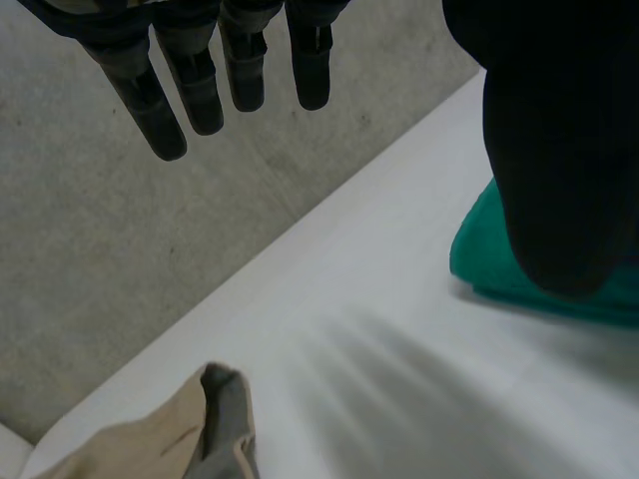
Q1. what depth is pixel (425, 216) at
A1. ~16.8 inches

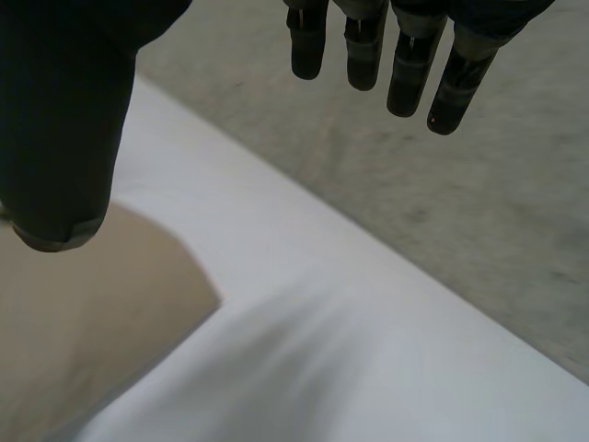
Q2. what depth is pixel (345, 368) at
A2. ~12.0 inches

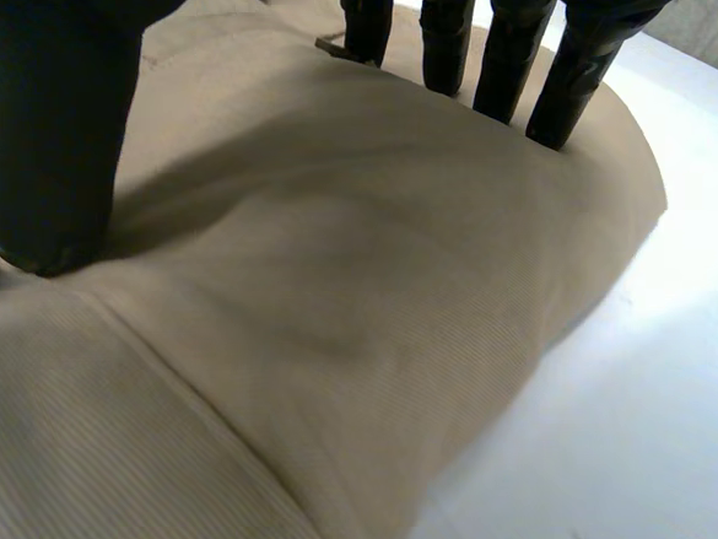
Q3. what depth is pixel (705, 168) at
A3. ~10.8 inches

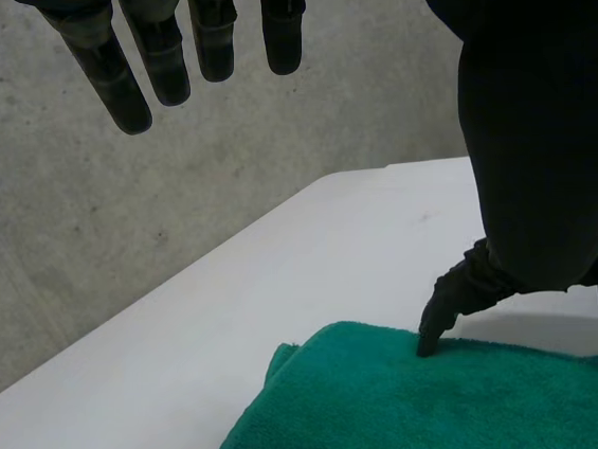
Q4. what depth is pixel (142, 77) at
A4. ~27.3 inches

